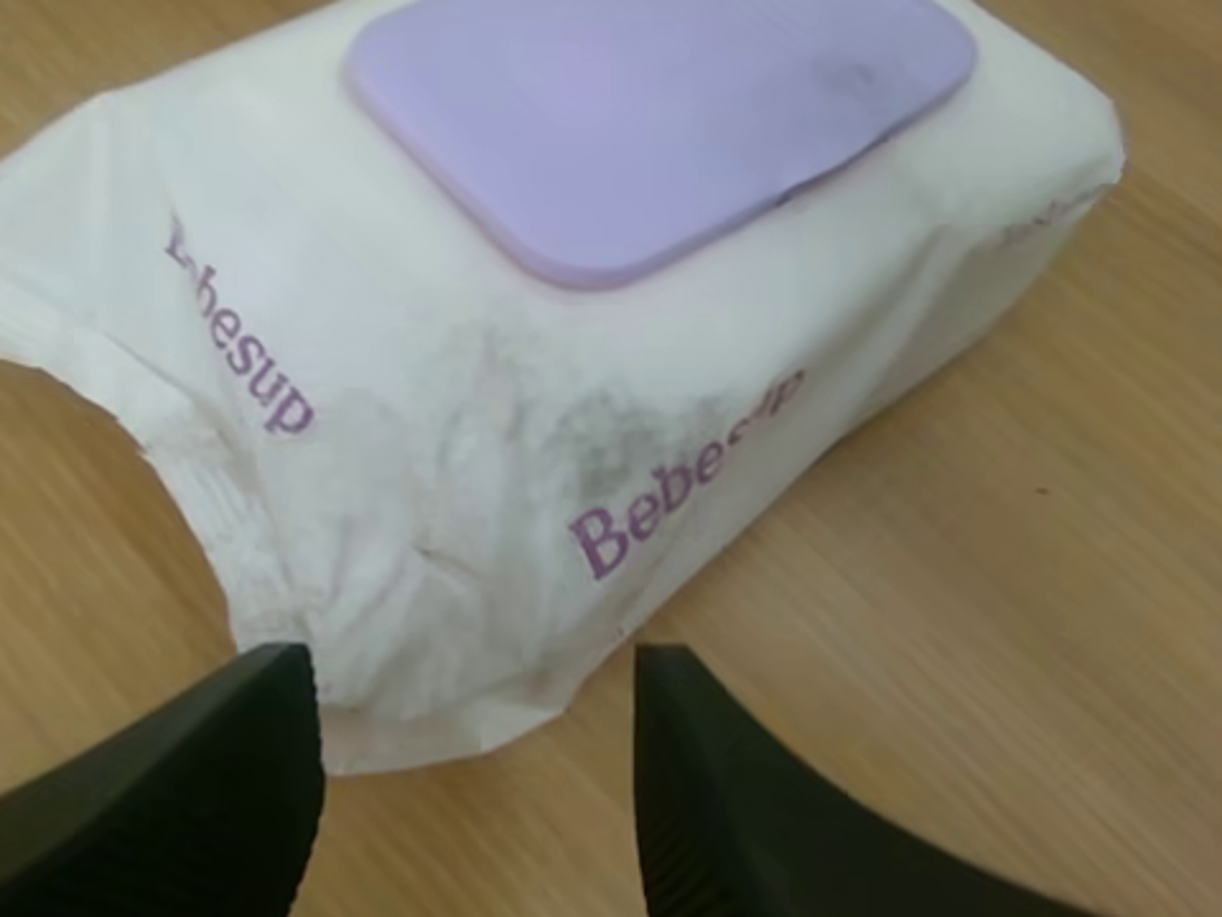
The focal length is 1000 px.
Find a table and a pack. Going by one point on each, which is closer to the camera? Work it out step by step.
Table: at (1073, 658), depth ≈ 21.0 cm
Pack: at (515, 403), depth ≈ 14.2 cm
Depths: 14.2 < 21.0
Closer to the camera: pack
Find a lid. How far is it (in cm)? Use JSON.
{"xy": [658, 80], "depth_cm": 17.1}
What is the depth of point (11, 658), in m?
0.172
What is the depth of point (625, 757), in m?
0.182
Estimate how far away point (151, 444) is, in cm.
16.1
